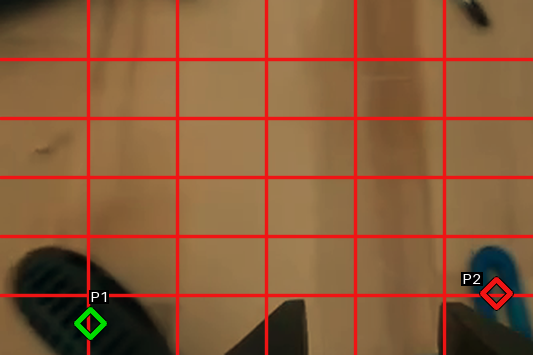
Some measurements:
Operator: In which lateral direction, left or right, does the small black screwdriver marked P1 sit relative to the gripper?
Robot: Left
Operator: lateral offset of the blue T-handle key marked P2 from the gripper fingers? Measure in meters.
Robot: Right by 0.051m
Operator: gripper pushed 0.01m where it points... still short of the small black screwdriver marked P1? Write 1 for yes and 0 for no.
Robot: 1
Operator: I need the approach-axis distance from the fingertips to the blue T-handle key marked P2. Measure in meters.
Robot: 0.073m
